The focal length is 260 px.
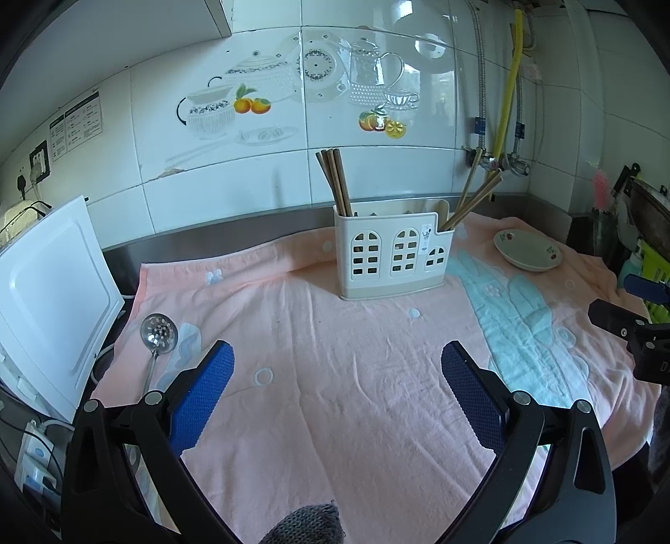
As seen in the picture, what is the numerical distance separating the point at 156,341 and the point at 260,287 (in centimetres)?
21.0

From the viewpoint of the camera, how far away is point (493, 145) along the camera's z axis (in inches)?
19.97

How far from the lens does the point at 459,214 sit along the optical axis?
375mm

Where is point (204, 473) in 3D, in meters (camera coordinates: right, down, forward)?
(-0.136, 0.207, 0.175)

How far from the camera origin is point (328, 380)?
0.288 meters

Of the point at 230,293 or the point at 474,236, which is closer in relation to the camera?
the point at 230,293

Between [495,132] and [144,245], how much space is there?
84.2 cm

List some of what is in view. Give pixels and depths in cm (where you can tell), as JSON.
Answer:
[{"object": "white utensil holder", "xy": [392, 259], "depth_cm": 38.6}, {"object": "ceramic bowl", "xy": [526, 250], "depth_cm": 51.1}, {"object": "metal slotted spoon", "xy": [157, 339], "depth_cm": 30.8}, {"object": "white appliance", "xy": [50, 301]}]

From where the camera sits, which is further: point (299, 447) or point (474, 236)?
point (474, 236)

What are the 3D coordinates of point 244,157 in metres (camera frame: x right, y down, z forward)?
(-0.167, -0.203, 0.408)

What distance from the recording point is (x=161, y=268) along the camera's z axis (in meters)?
0.423

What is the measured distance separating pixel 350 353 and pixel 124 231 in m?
0.504

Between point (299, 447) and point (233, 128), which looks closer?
point (299, 447)

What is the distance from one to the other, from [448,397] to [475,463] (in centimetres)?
9.1

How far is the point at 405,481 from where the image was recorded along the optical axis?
177 millimetres

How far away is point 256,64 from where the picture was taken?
32.2 centimetres

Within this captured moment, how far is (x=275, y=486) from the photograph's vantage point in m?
0.175

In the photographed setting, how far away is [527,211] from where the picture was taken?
0.610 m
